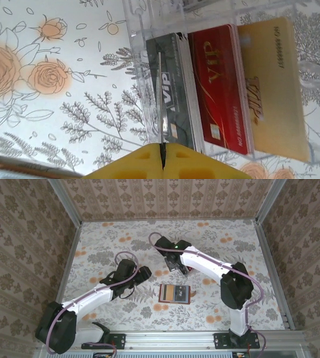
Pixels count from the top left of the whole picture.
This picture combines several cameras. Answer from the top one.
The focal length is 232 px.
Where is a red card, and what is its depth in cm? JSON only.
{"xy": [220, 86], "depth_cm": 15.5}
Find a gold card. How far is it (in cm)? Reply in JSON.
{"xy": [270, 86], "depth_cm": 14.1}
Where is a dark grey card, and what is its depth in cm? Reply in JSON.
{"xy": [176, 88], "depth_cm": 16.6}
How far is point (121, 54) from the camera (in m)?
0.199
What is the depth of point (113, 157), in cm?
20.0
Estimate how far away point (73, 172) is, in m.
0.192
